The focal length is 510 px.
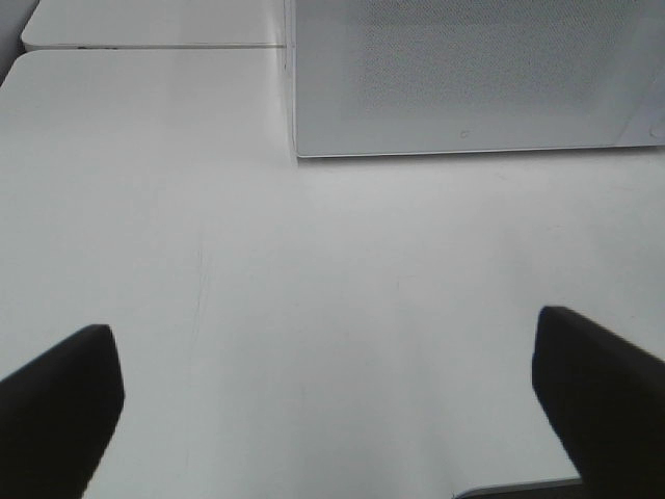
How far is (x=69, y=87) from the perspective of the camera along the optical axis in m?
0.639

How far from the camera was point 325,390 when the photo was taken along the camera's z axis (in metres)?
0.383

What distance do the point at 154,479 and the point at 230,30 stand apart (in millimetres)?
609

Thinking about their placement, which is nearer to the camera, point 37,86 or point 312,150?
point 312,150

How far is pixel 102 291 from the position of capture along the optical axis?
437mm

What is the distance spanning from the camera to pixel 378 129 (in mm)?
522

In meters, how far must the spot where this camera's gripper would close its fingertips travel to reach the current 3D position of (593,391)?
0.055

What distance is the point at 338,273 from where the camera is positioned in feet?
1.496

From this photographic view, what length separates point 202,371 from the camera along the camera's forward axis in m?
0.391

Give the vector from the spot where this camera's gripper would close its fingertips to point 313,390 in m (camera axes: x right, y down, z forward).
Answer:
(-0.013, 0.090, 0.262)

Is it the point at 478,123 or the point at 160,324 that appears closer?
the point at 160,324

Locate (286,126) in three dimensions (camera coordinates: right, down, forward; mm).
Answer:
(-52, -117, 599)

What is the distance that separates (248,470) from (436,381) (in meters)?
0.150

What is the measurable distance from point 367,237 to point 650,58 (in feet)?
1.046

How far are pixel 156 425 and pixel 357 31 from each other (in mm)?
348

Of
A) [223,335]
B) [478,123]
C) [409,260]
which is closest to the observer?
[223,335]

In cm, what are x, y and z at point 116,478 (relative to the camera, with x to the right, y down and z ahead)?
(-14.0, 16.5, 33.9)

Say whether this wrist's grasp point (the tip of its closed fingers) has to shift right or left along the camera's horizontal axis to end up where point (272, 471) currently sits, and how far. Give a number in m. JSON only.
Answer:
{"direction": "left", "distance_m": 0.038}

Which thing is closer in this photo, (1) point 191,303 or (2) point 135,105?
(1) point 191,303

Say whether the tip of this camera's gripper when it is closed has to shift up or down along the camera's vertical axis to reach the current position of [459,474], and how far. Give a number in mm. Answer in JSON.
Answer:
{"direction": "down", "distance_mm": 135}

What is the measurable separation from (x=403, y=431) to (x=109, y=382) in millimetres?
291

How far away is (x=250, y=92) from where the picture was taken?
0.643 m

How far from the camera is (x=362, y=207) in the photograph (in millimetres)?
512

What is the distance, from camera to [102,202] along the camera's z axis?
0.508 m

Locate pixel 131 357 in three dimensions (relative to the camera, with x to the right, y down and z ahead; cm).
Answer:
(-15.3, 10.0, 39.8)

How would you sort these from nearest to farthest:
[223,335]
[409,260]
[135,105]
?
[223,335] < [409,260] < [135,105]

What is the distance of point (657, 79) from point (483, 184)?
0.633ft
